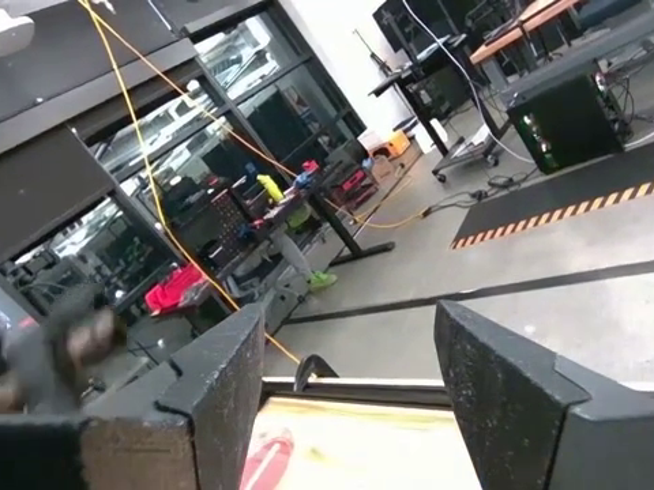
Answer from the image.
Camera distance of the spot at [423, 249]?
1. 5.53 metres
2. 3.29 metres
2. 3.29 metres
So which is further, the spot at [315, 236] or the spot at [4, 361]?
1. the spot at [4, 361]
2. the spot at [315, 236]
2. the spot at [315, 236]
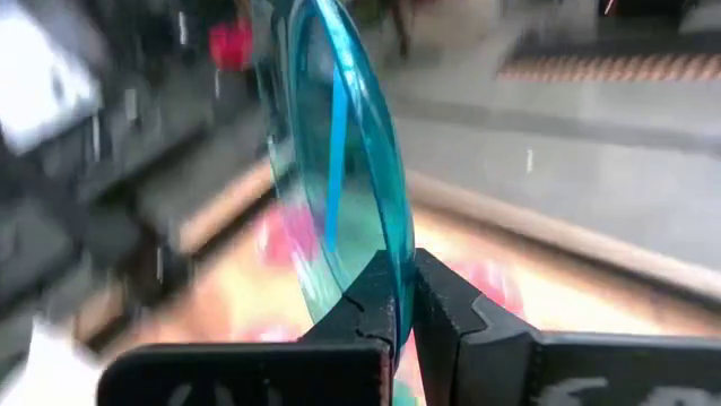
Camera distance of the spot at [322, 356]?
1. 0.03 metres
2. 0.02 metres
1. 0.03 metres
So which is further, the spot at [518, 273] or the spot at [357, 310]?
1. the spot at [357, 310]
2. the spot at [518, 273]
2. the spot at [518, 273]
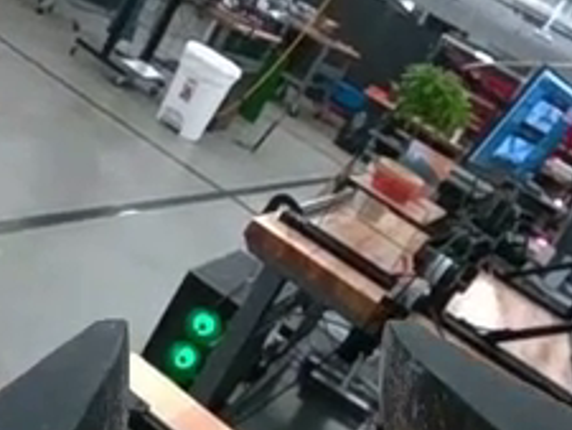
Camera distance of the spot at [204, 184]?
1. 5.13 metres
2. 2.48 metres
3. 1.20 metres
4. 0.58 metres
1. 5.13 metres
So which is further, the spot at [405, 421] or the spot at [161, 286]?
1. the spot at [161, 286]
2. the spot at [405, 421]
1. the spot at [161, 286]
